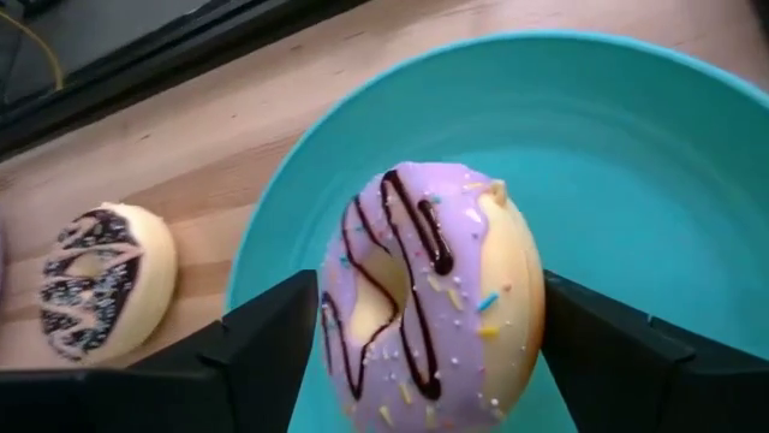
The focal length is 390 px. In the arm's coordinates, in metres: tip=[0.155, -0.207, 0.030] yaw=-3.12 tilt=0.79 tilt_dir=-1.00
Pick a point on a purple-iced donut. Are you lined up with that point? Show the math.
Purple-iced donut: pixel (421, 289)
Going straight down, the gripper lands at: (429, 284)
Gap right in the image ≈ 0.008 m, ignoring height (the point only appears left of the landing spot because of the viewpoint)
Gap up in the image ≈ -0.004 m
Image right, in the arm's axes = (cos(yaw), sin(yaw)) = (cos(-3.12), sin(-3.12)) = (-1.000, -0.022)
Image up, in the arm's axes = (-sin(yaw), cos(yaw)) = (0.022, -1.000)
Move = gap right × image right + gap up × image up = 0.008 × (-1.000, -0.022) + (-0.004) × (0.022, -1.000) = (-0.008, 0.004) m
Goal = tip + move = (0.155, -0.207) + (-0.008, 0.004) = (0.147, -0.203) m
Distance to move = √((-0.008)² + 0.004²) = 0.009 m
Lined up (within 0.02 m)? 0.009 < 0.02, so yes
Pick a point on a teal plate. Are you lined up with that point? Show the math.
Teal plate: pixel (625, 156)
Going straight down, the gripper lands at: (429, 284)
Gap right in the image ≈ 0.056 m
Gap up in the image ≈ 0.042 m
Image right, in the arm's axes = (cos(yaw), sin(yaw)) = (cos(-3.12), sin(-3.12)) = (-1.000, -0.022)
Image up, in the arm's axes = (-sin(yaw), cos(yaw)) = (0.022, -1.000)
Move = gap right × image right + gap up × image up = 0.056 × (-1.000, -0.022) + 0.042 × (0.022, -1.000) = (-0.055, -0.043) m
Goal = tip + move = (0.155, -0.207) + (-0.055, -0.043) = (0.100, -0.250) m
Distance to move = √((-0.055)² + (-0.043)²) = 0.070 m
Lined up (within 0.02 m)? 0.070 ≥ 0.02, so no
